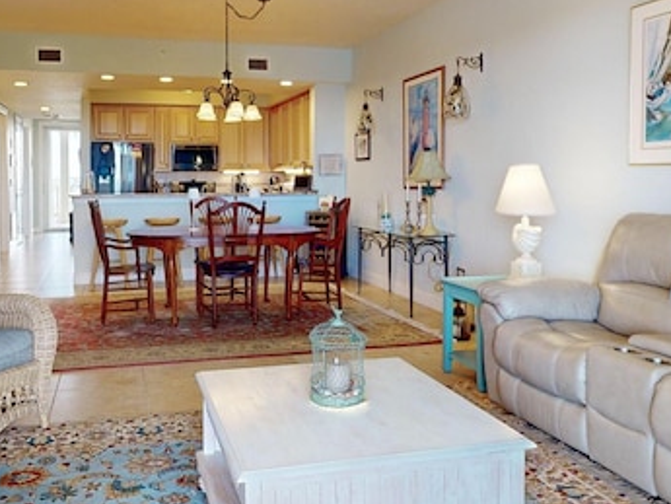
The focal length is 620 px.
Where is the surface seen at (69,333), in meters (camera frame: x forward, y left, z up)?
(4.31, 1.92, -0.58)

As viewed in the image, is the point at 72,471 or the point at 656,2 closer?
the point at 72,471

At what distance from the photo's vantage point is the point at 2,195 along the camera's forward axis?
28.5ft

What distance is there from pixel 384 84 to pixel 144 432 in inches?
173

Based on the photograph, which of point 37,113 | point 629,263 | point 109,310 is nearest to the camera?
point 629,263

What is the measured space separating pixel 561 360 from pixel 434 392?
753 millimetres

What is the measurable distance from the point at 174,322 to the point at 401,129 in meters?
2.73

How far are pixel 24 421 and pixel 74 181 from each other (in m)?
10.6

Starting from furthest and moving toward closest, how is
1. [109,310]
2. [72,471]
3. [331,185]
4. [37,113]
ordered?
[37,113] → [331,185] → [109,310] → [72,471]

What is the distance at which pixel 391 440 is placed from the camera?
1799 mm

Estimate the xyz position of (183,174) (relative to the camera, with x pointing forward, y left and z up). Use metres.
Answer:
(8.64, 2.19, 1.13)

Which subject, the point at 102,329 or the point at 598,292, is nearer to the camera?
the point at 598,292

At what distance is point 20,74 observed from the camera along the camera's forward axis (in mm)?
5841

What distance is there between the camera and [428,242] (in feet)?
16.4

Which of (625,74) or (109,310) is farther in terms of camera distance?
(109,310)

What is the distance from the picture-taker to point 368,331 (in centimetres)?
456

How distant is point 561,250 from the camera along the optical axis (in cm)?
396

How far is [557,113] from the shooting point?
393cm

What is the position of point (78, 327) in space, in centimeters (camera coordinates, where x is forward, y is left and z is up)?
(448, 192, -56)

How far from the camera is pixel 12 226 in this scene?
960 centimetres

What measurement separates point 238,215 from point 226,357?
120 cm

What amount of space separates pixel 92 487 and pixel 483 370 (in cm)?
197

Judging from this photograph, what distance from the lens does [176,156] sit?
8.54 m
